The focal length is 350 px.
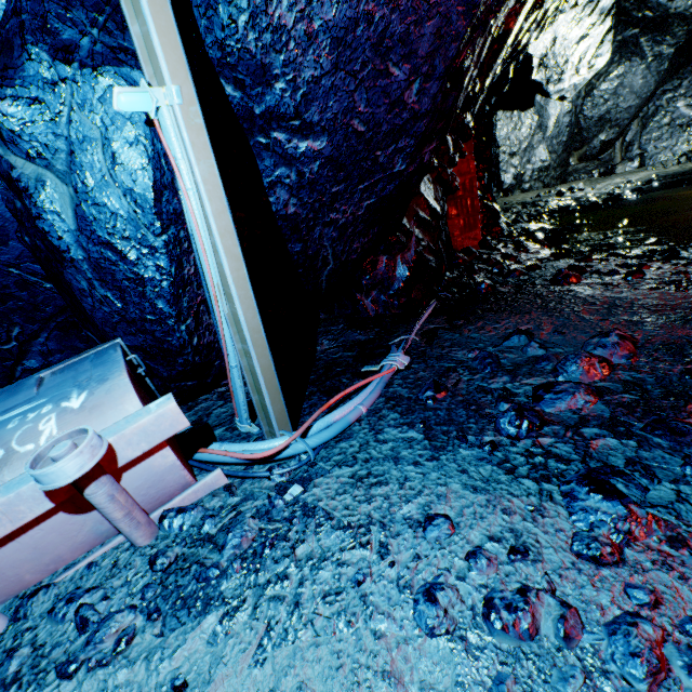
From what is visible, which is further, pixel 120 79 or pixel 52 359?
pixel 52 359

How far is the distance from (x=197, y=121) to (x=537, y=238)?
6177 mm

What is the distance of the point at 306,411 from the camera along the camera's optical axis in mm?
2615

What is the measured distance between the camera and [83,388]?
6.49 feet

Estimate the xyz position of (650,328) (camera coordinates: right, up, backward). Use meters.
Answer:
(2.24, 0.13, -2.55)

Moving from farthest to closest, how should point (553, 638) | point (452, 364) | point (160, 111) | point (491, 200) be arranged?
point (491, 200) > point (452, 364) > point (160, 111) > point (553, 638)

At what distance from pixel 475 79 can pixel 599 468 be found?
13.6ft

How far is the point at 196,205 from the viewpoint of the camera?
67.9 inches

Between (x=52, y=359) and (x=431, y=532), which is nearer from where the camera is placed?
(x=431, y=532)

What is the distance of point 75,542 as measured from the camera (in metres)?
1.74

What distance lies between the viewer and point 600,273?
3936 millimetres

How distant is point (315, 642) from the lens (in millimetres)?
1194

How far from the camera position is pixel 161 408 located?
176 centimetres

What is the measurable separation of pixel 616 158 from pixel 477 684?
17514 millimetres

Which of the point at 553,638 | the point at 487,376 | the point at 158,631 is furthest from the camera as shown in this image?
the point at 487,376

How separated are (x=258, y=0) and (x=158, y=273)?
1553 mm

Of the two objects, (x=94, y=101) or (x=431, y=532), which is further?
(x=94, y=101)

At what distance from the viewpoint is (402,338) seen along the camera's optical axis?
350 centimetres

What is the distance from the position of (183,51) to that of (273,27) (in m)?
0.48

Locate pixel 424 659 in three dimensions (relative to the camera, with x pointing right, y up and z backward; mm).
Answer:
(245, -980, -1083)

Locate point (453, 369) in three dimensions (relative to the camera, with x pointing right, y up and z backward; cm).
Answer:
(83, -18, -268)

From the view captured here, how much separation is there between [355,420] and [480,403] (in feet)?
2.67

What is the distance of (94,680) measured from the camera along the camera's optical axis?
1.26 meters
